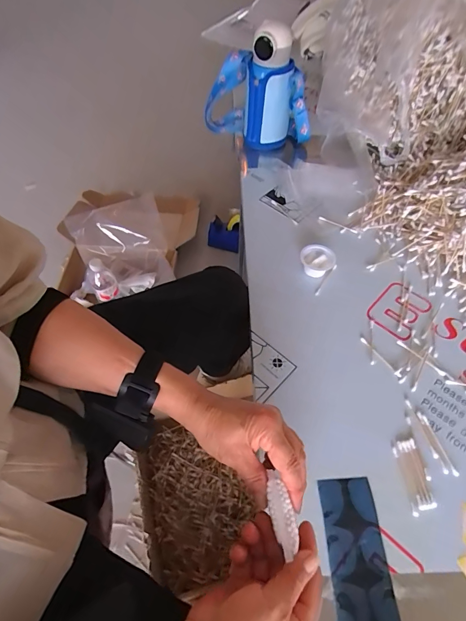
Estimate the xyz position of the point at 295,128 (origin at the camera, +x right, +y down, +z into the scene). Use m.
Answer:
(0.133, -0.391, 0.767)

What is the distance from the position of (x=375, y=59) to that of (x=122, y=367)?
2.321 feet

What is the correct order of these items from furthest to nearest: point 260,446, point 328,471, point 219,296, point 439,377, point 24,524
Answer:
point 219,296 > point 439,377 > point 328,471 > point 260,446 > point 24,524

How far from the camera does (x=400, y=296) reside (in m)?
0.554

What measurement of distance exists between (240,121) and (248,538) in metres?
0.816

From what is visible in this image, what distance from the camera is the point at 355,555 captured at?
1.226 feet

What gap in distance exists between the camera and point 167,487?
759 mm

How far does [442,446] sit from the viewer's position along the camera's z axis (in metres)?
0.434

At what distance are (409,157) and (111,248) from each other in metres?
0.840

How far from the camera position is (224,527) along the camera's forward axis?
73.4cm

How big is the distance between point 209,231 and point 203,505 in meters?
0.805

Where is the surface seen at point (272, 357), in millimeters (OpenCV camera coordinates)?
(55, 65, 499)

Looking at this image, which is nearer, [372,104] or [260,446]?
[260,446]

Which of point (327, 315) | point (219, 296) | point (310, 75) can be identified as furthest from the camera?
point (310, 75)

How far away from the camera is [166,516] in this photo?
2.401 feet

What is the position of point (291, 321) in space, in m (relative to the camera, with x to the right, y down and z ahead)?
(0.092, 0.018, 0.564)

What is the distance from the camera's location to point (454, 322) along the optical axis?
0.526m

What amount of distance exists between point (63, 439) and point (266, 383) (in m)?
0.250

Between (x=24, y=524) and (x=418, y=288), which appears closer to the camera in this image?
(x=24, y=524)

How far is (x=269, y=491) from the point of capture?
319 mm

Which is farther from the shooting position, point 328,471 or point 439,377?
point 439,377

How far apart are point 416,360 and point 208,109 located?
25.80 inches

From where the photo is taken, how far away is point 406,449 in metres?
0.430
